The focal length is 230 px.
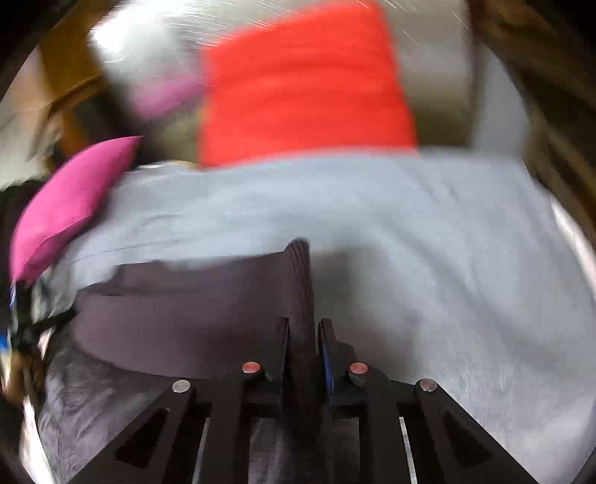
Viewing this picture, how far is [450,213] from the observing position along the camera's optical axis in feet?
0.574

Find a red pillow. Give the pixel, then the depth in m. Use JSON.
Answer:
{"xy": [305, 85], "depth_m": 0.298}

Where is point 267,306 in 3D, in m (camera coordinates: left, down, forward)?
(0.023, 0.034, 0.167)

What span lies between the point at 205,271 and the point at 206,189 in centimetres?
14.5

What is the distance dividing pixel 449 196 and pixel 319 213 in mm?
133

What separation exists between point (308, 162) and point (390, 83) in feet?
0.727

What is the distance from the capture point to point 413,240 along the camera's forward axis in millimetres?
170

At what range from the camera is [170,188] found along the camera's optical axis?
0.300 meters

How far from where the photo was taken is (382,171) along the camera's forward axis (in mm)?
226

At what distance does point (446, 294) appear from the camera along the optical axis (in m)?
0.138

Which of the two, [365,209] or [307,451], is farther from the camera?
[365,209]

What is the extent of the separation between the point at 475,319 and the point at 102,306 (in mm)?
343

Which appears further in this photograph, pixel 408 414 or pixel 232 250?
pixel 232 250

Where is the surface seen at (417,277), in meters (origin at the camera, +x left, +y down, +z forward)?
(-0.087, 0.013, 0.152)

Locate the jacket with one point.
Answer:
[180, 329]

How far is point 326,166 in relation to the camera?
25.2 centimetres

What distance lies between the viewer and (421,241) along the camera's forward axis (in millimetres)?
168

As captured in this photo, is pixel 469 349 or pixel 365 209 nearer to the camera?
pixel 469 349

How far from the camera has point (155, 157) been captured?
64.9 centimetres
